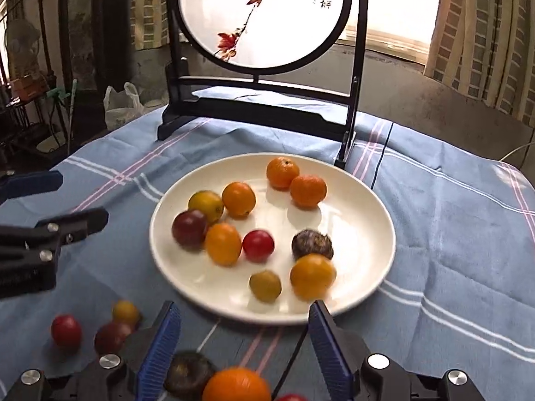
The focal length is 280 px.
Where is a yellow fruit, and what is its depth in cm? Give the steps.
Pixel: (209, 202)
Endpoints: (193, 194), (221, 215)
Size in the image = sqrt((221 - 193)**2 + (215 - 194)**2) = 35 px
Real size ~ 3.9 cm
Distance = focal length * real size / size in the image = 280 * 3.9 / 35 = 31.2 cm
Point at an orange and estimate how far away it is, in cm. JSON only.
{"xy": [237, 398], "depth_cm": 15.5}
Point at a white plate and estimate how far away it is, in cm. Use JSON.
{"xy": [352, 214], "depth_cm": 32.0}
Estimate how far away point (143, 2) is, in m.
0.835
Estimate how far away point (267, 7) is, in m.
0.339
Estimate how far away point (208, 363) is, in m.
0.194
